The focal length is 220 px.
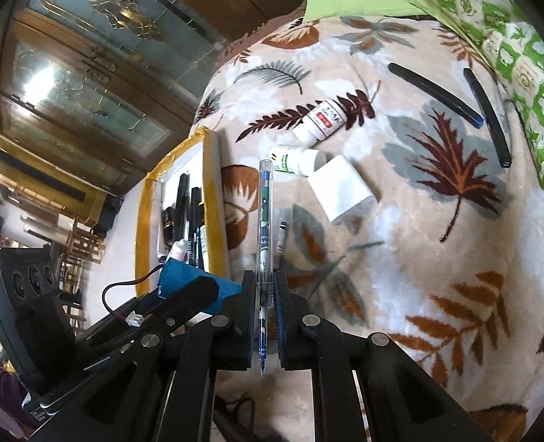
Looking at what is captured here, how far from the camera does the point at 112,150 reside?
1591mm

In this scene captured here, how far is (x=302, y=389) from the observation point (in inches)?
6.49

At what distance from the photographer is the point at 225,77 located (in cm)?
48.8

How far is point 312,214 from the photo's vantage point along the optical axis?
227mm

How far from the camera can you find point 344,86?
249mm

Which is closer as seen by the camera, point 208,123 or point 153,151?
point 208,123

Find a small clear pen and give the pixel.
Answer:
[282, 231]

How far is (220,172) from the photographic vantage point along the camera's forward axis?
32.5 cm

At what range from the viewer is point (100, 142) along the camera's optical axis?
57.78 inches

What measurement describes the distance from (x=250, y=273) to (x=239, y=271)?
5.72 inches

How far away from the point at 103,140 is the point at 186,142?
1790 mm

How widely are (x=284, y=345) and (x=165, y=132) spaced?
1767 millimetres

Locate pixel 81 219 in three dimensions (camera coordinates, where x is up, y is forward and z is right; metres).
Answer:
(0.038, 2.119, -2.440)

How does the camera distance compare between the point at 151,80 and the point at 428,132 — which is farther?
the point at 151,80

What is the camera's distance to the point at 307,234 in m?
0.22

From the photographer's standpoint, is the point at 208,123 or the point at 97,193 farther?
the point at 97,193

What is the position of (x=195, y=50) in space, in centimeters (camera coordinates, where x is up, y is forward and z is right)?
(90.4, 88.1, -38.7)

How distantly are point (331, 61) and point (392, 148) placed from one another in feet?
0.63
